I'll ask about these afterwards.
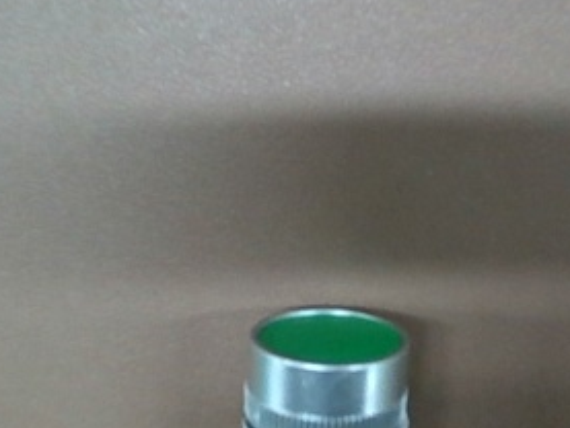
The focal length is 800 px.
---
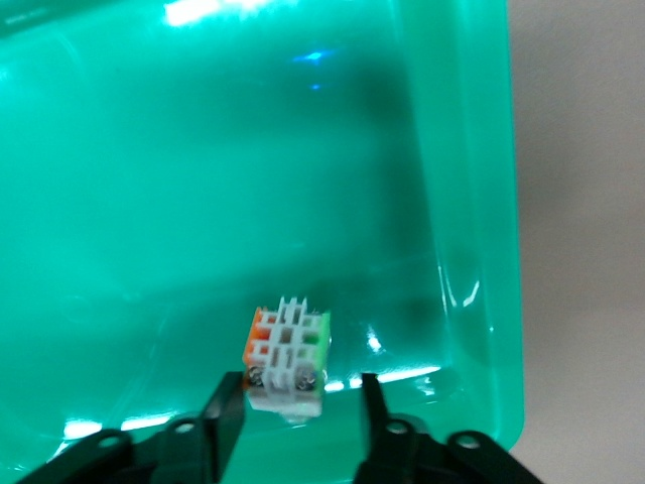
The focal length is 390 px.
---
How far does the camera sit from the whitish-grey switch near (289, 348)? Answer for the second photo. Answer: 0.155 m.
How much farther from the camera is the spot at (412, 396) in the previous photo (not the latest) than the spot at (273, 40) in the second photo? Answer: 0.024 m.
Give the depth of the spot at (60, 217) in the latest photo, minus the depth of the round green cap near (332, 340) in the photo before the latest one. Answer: 0.026 m.
